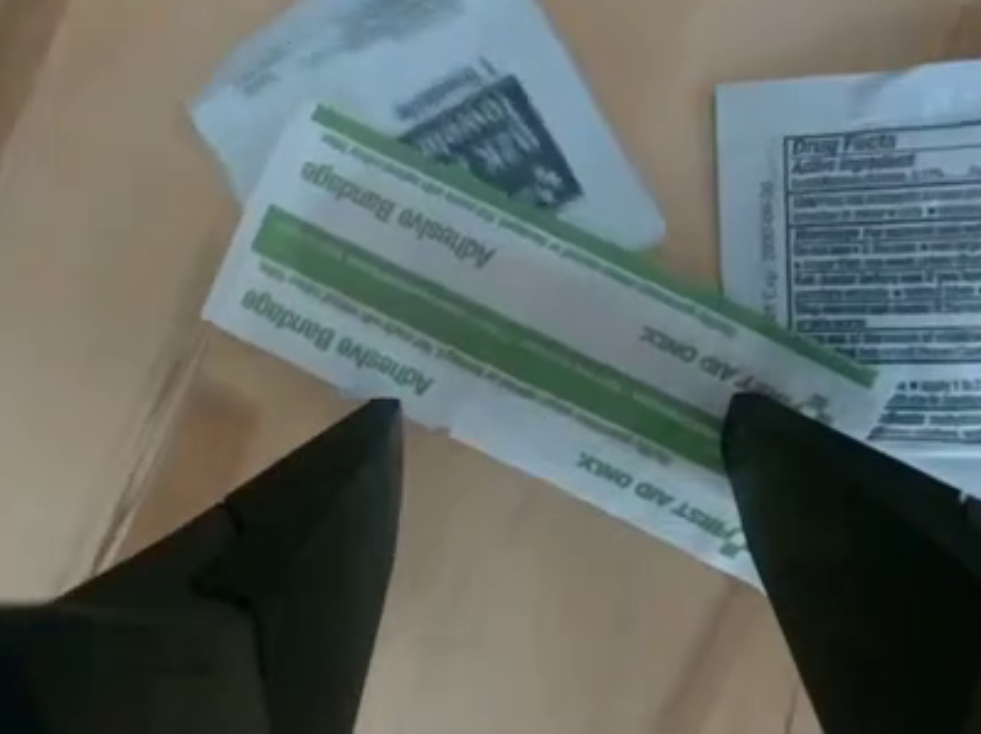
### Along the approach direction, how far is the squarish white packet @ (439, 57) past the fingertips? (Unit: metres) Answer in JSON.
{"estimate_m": 0.020}

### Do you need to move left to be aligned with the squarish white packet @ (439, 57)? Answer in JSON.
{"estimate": true}

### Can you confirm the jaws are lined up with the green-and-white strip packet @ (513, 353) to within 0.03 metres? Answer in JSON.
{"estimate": true}

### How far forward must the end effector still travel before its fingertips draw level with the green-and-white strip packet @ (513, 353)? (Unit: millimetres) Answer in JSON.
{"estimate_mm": 6}

